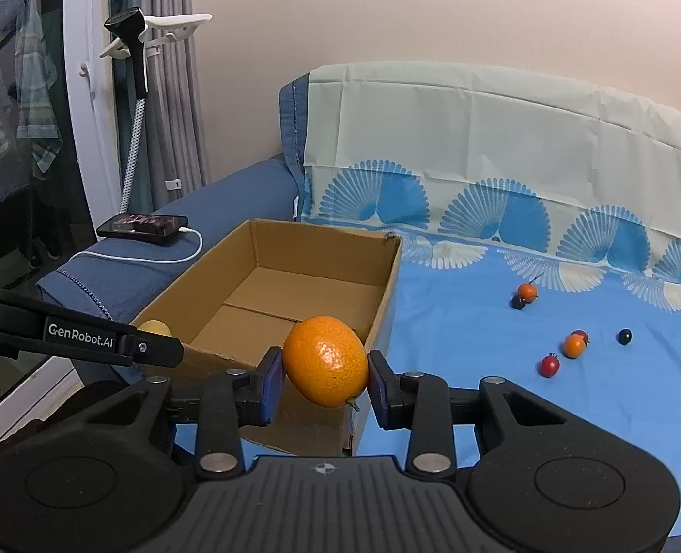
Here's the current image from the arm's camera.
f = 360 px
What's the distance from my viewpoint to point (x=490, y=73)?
692 millimeters
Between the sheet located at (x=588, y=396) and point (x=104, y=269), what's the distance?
730 millimeters
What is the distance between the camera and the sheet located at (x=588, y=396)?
426 millimeters
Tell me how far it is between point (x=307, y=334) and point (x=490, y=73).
826 millimeters
